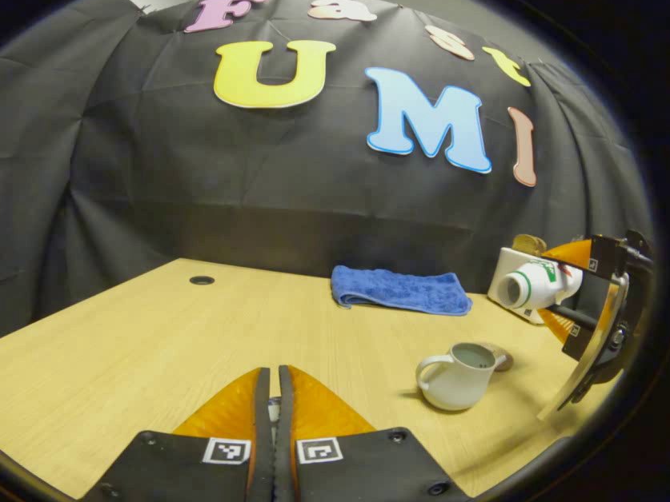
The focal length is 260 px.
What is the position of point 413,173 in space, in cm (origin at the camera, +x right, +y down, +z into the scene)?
(22.1, -23.1, 63.7)

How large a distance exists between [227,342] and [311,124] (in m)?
0.60

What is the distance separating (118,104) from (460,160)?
1.05m

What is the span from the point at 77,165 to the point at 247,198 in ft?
2.04

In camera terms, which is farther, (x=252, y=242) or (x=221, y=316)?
(x=252, y=242)

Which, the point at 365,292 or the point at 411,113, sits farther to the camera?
the point at 411,113

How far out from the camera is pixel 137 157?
507mm

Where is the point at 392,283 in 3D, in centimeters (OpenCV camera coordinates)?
(14.5, 8.8, 61.3)

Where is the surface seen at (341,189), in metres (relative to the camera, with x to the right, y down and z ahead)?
(0.021, -0.177, 0.631)

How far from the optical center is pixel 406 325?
0.46 m

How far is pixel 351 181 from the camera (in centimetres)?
63.0

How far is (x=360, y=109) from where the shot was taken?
1.971ft

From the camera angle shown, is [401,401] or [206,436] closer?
[206,436]

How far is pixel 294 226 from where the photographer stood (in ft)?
2.11

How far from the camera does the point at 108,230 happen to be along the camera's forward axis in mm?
535

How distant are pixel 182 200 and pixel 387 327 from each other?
60.5 cm

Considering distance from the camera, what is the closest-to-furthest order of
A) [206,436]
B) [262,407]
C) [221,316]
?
[206,436] < [262,407] < [221,316]

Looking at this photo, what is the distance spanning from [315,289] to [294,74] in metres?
0.67

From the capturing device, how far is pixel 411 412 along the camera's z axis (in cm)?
22.6

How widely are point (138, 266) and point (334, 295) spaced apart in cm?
60.0

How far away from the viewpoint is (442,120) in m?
0.61

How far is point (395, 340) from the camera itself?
0.40 m

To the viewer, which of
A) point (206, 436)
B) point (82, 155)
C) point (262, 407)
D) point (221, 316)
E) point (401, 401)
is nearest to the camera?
point (206, 436)
